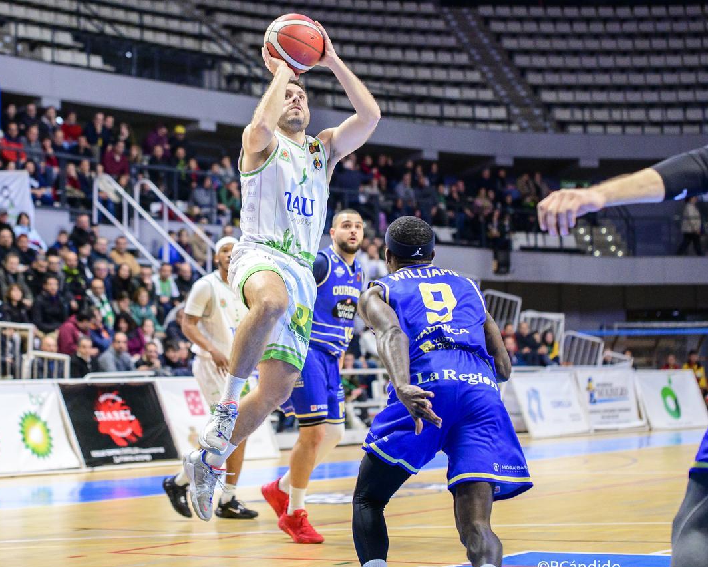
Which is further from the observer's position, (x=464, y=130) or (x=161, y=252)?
(x=464, y=130)

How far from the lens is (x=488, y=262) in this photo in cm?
2602

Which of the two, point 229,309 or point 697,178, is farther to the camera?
point 229,309

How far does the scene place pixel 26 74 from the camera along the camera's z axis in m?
20.9

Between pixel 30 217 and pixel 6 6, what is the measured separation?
8.15 meters

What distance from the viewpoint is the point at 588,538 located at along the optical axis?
6.31m

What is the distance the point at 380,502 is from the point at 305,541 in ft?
7.53

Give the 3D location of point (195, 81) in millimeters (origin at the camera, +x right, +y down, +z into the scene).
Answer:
(-3662, -4680, 24163)

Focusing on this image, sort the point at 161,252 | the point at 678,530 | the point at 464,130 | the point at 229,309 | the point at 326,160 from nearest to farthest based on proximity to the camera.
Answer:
the point at 678,530 → the point at 326,160 → the point at 229,309 → the point at 161,252 → the point at 464,130

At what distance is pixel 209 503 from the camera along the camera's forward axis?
511 cm

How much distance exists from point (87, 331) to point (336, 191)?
920 cm

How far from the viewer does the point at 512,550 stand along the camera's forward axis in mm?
5876

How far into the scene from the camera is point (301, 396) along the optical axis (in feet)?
23.0

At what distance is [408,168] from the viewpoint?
86.4 ft

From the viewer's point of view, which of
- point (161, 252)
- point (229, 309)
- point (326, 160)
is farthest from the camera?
point (161, 252)

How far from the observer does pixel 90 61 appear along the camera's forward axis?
22.2 meters

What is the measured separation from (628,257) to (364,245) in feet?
38.0

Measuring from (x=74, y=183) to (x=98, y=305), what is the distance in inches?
150

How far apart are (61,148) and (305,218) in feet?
46.0

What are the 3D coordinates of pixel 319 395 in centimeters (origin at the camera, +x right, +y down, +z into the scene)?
(-23, 75, 701)

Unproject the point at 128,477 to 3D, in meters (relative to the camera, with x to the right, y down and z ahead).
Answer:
(-2.51, 2.16, 11.64)

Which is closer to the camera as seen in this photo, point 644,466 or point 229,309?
point 229,309

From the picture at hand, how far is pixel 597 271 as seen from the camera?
2835cm
